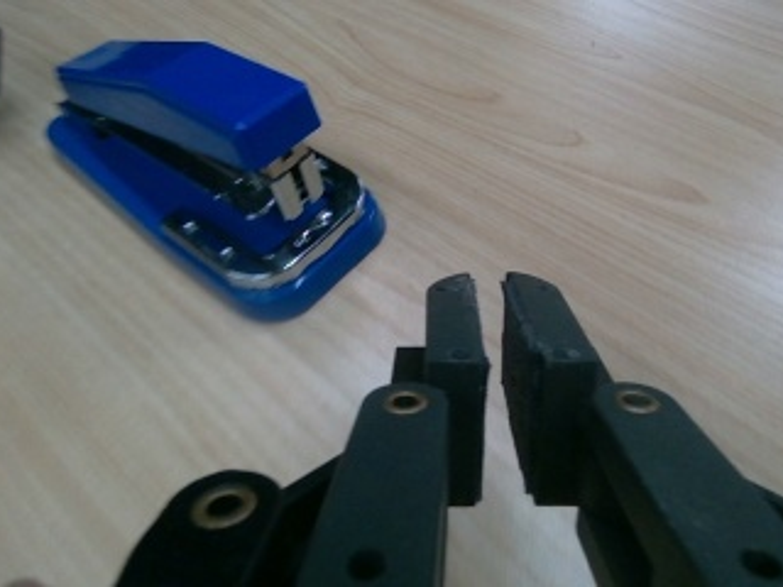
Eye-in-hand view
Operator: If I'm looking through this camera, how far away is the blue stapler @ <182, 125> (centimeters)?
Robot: Estimated at 13.6 centimeters.
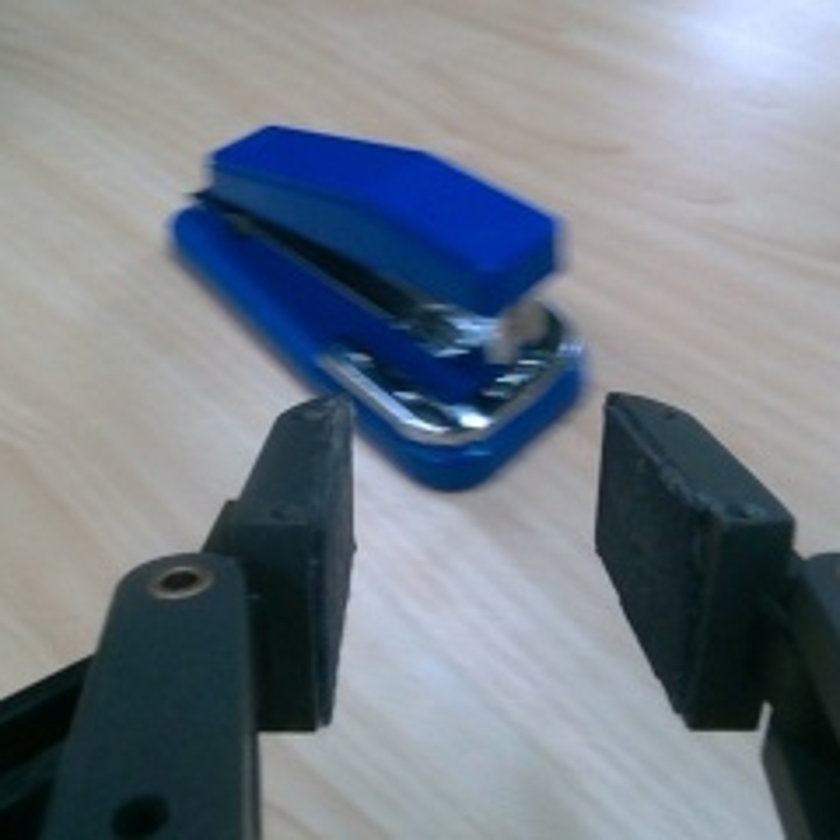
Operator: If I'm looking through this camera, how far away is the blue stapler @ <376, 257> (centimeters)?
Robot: Estimated at 17.2 centimeters.
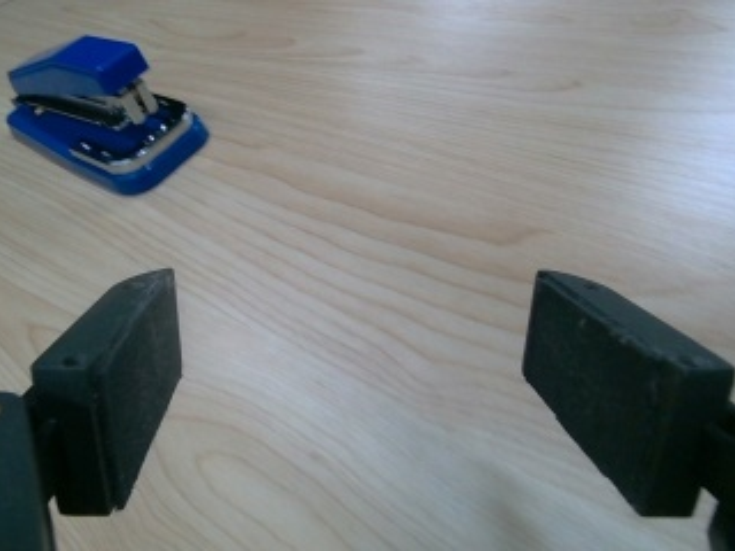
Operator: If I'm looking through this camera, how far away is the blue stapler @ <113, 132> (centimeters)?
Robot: Estimated at 24.5 centimeters.
